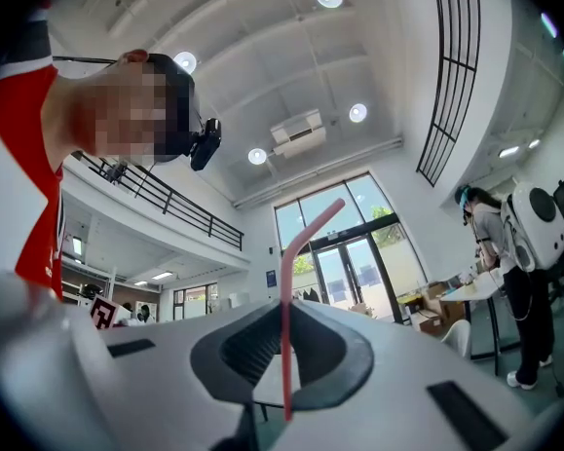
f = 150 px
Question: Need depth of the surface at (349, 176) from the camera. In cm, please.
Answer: Around 417.6 centimetres.

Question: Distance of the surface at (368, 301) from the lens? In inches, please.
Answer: Depth: 110.6 inches.

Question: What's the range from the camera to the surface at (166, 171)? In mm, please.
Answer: Its depth is about 2986 millimetres.

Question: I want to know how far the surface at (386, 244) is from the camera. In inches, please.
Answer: It's roughly 123.2 inches from the lens.

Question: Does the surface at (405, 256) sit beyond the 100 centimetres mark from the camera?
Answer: yes

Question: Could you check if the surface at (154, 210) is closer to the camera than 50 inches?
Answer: no

